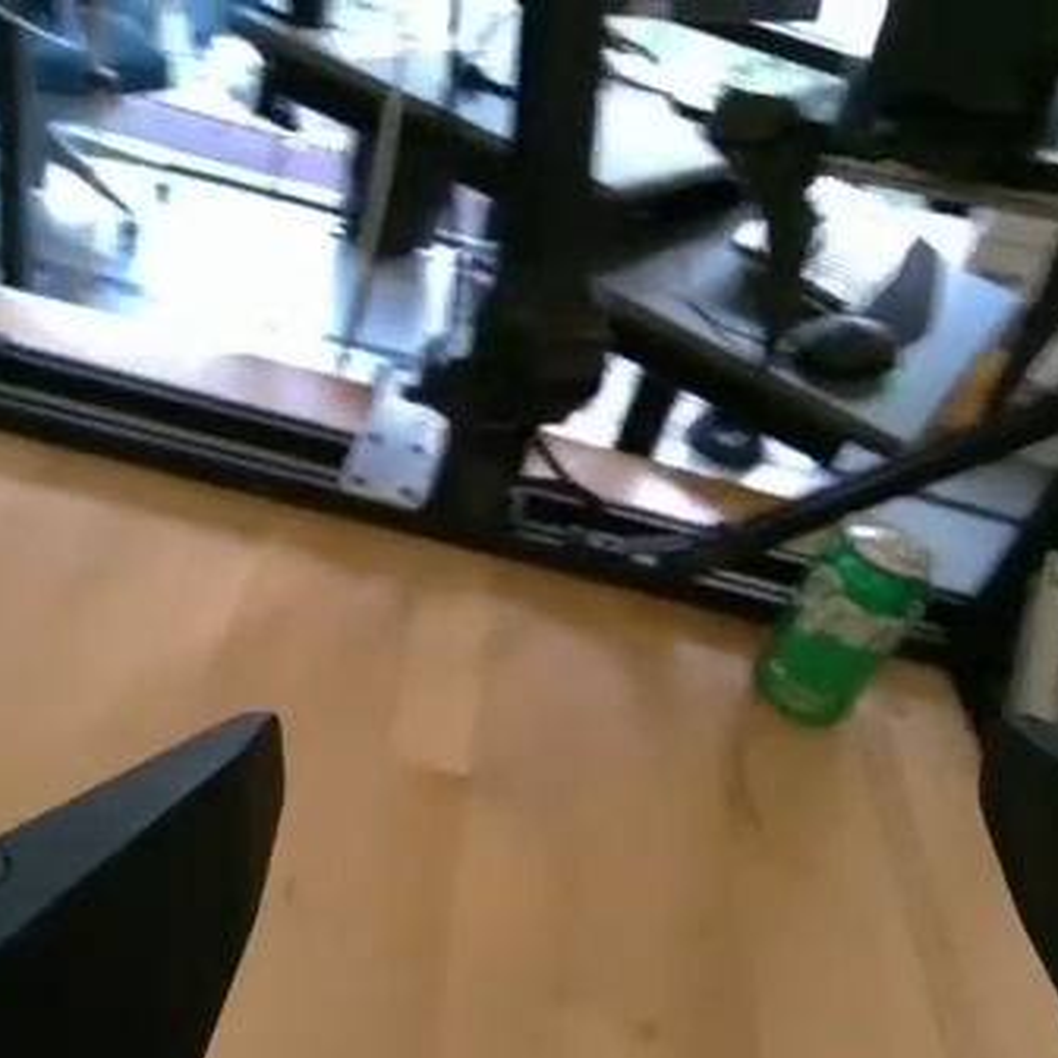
Input: Determine the length of the green can.
a: 22.0 cm
b: 12.8 cm
Output: b
Input: Wider than 3 cm? I mean the green can.
a: No
b: Yes
Output: b
Input: Find the depth of the green can.
a: 56.4 cm
b: 33.5 cm
Output: a
